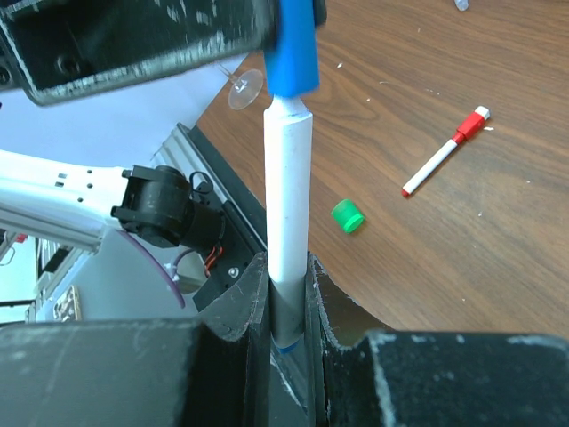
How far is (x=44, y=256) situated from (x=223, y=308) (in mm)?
1158

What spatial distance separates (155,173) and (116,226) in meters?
0.076

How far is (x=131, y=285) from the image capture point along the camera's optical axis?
0.600m

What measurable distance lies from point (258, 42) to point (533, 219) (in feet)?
0.999

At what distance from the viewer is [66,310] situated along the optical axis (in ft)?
2.250

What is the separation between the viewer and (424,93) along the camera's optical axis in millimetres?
392

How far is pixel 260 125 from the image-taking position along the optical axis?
1.802ft

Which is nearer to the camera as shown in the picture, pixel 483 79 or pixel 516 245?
pixel 516 245

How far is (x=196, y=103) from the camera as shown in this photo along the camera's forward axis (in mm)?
689

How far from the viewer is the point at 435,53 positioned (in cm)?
40.2

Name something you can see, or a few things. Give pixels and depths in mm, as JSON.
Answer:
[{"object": "red-capped pen", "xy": [444, 153], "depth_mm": 347}, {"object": "white pen", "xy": [288, 196], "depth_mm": 96}, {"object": "table", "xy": [498, 267], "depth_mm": 293}, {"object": "green cap", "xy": [348, 215], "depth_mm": 380}, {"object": "blue cap", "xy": [292, 53], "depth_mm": 76}]

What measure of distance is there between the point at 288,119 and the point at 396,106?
36.2 cm

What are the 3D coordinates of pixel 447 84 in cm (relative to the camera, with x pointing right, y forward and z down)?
(17.0, 37.9, -14.6)

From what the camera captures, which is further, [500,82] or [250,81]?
[250,81]

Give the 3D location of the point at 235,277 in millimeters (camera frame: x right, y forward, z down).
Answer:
(-73, 455, 77)

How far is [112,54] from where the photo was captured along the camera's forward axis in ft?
0.313

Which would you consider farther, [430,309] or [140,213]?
[140,213]

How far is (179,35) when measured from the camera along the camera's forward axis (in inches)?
3.16
